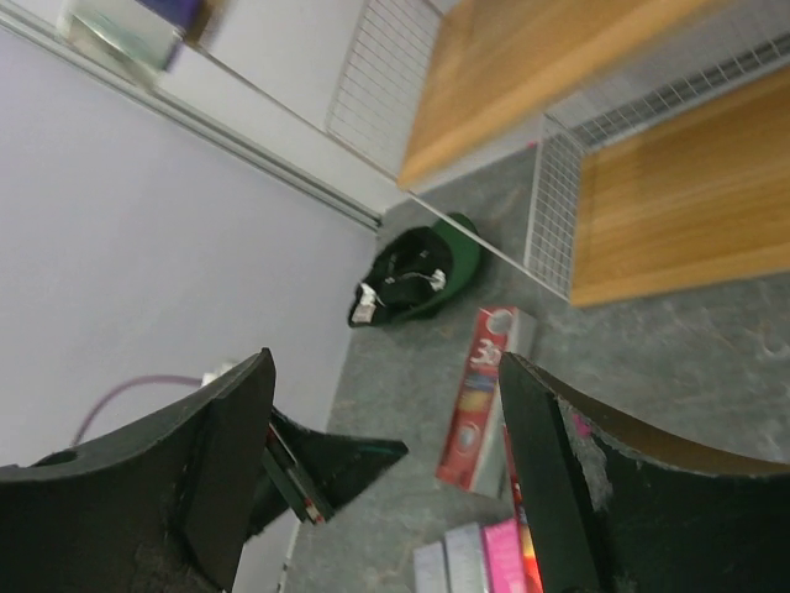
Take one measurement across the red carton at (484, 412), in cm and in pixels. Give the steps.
True span ≈ 19.3 cm
Endpoints: (467, 489), (510, 306)
Span in pixels = √((510 − 467)² + (489 − 306)²) = 188 px
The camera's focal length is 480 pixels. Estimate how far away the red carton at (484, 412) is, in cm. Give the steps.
Depth = focal length × true span / span in pixels = 480 × 19.3 / 188 = 49.3 cm
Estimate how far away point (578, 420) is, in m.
0.09
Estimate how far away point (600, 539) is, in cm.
7.8
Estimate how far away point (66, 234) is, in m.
0.69
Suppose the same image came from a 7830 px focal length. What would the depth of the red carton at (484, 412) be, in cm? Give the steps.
Depth = focal length × true span / span in pixels = 7830 × 19.3 / 188 = 803.8 cm
